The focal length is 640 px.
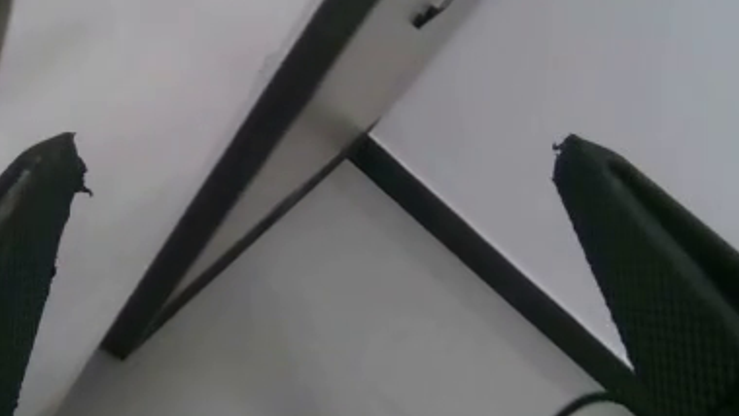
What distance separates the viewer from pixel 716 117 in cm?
95.8

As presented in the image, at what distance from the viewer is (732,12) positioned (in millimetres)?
899

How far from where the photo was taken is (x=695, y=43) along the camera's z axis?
3.054 feet

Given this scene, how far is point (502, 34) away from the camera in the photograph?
3.376 ft

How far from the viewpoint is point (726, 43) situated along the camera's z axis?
91.7cm

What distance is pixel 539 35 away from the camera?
1010 millimetres

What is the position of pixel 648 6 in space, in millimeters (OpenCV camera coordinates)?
(383, -282, 935)

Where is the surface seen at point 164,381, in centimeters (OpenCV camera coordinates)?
(-27.5, 23.3, 82.2)

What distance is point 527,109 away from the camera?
1.077m

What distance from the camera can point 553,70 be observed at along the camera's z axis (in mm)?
1028

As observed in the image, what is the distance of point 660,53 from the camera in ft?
3.122
